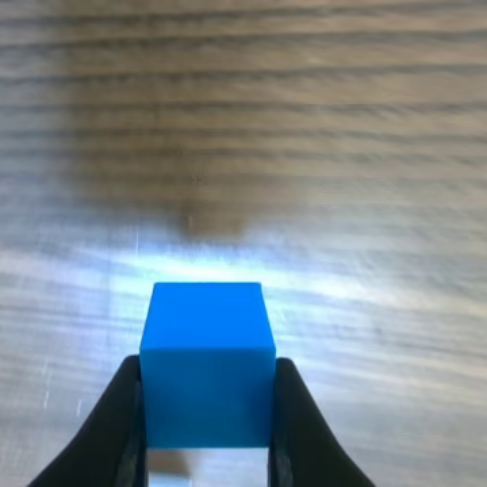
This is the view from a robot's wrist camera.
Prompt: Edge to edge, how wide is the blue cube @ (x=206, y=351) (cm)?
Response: ~2.5 centimetres.

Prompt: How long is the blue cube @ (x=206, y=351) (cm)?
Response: ~3.6 centimetres.

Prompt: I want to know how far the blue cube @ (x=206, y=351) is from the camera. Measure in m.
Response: ~0.083 metres.

